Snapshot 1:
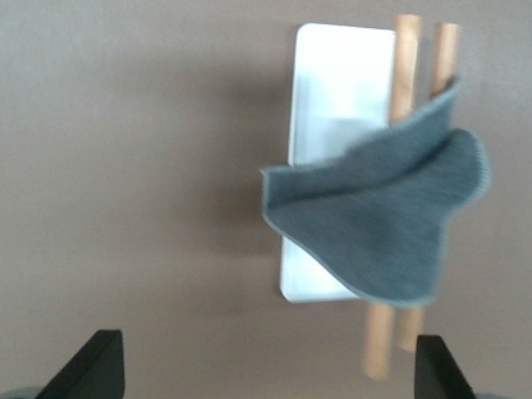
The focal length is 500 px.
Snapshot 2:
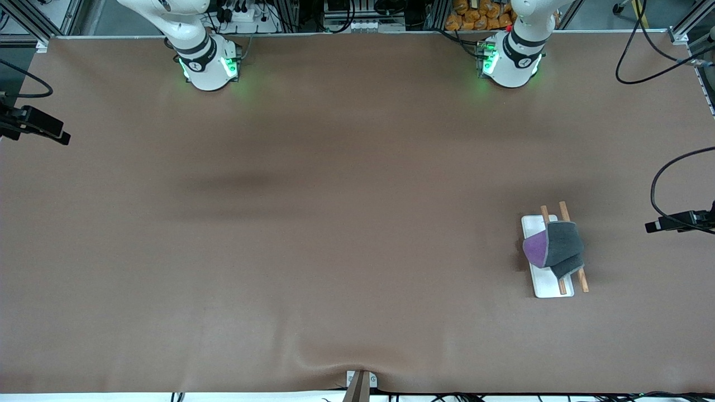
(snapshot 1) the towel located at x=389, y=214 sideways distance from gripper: right by 65 mm
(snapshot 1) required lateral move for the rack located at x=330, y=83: right
